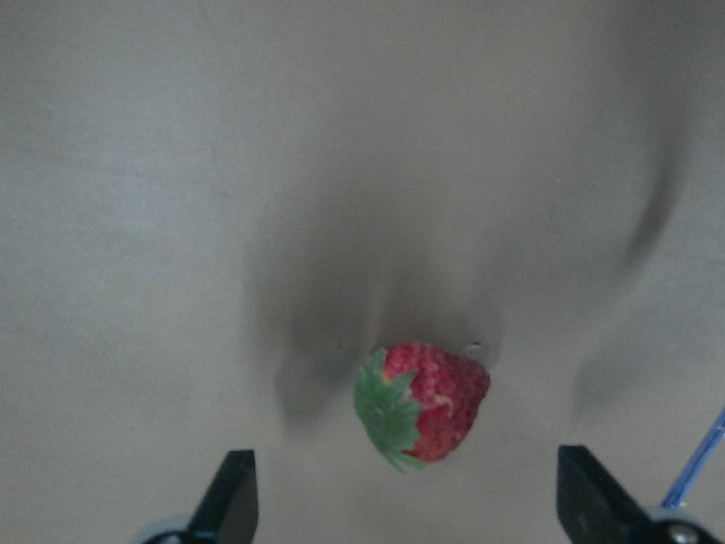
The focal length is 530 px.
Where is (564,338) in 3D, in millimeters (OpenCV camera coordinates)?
(58, 18, 151)

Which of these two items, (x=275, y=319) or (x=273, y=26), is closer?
(x=273, y=26)

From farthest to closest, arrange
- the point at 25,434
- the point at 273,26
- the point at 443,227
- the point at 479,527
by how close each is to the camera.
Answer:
the point at 479,527 > the point at 25,434 > the point at 443,227 > the point at 273,26

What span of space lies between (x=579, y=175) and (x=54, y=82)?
0.396 ft

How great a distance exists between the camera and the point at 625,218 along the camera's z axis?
5.29 inches

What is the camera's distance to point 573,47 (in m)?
0.114

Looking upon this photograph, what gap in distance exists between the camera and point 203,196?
125 millimetres

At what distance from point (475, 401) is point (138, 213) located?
9.6 centimetres

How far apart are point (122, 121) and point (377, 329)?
0.081 meters

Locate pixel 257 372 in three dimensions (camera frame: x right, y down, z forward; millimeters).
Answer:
(-30, 28, 150)

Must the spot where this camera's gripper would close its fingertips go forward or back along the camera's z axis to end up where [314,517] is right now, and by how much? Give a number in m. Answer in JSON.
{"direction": "forward", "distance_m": 0.020}

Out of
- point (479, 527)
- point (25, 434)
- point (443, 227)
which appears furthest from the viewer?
point (479, 527)

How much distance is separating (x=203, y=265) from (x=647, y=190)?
11.3 centimetres

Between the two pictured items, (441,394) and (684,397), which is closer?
(441,394)

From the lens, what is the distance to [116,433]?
15.8 cm

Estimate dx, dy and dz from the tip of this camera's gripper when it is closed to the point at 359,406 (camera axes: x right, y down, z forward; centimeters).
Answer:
(-1.3, -2.2, -2.0)

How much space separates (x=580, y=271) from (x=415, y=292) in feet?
0.146

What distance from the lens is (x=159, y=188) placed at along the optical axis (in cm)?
12.4

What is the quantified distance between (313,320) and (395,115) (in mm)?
58

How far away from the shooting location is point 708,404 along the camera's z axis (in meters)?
0.166

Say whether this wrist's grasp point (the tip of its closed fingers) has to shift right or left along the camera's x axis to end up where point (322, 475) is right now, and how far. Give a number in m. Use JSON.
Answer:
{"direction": "left", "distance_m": 0.026}

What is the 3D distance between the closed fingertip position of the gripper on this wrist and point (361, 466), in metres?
0.017

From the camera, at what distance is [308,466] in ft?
0.554

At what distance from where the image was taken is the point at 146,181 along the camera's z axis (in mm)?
123

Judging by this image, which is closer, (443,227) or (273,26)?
(273,26)

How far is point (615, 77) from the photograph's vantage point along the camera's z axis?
118 millimetres

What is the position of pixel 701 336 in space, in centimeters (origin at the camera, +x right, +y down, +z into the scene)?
(9.9, 1.8, 15.3)
